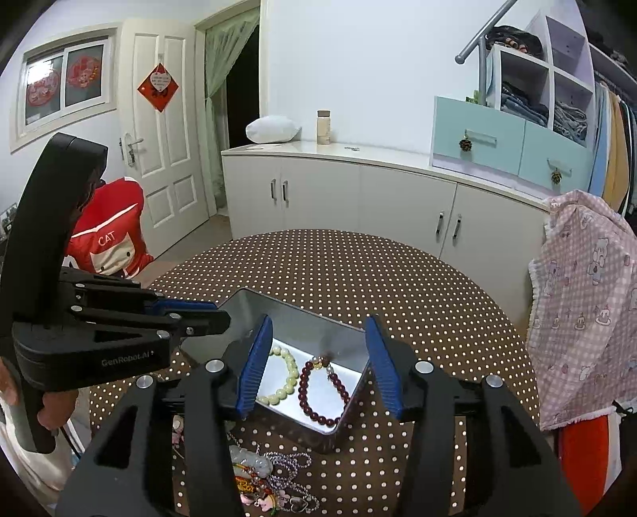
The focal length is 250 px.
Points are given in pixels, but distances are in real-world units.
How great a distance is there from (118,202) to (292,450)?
103.9 centimetres

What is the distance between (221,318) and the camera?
158 millimetres

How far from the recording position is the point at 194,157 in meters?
1.89

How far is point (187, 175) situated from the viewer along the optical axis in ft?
6.13

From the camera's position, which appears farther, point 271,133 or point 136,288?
point 271,133

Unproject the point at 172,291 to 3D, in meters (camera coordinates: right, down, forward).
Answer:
(-0.221, 0.049, 0.325)

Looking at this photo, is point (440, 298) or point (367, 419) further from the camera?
point (440, 298)

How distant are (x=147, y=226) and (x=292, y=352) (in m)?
1.85

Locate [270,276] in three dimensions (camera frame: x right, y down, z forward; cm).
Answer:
(-7.2, 2.6, 36.4)

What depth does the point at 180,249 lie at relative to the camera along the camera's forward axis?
1.80 meters

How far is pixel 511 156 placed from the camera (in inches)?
25.74

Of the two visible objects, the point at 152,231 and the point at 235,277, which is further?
the point at 152,231

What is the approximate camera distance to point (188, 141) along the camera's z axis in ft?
5.75

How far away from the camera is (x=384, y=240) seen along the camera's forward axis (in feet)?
1.51

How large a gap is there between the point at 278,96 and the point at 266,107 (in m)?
0.13

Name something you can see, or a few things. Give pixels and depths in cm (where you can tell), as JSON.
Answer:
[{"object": "pale yellow bracelet", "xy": [285, 378]}, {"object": "dark red bracelet", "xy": [325, 392]}, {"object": "silver tin", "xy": [303, 324], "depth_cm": 22.4}, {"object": "bottle", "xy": [323, 127], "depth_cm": 119.9}, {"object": "white cabinet", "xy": [354, 190], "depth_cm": 95.2}, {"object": "white pillow", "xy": [273, 129], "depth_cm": 126.7}]

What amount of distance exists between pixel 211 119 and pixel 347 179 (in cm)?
178.8

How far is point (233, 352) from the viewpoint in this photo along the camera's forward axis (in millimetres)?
87
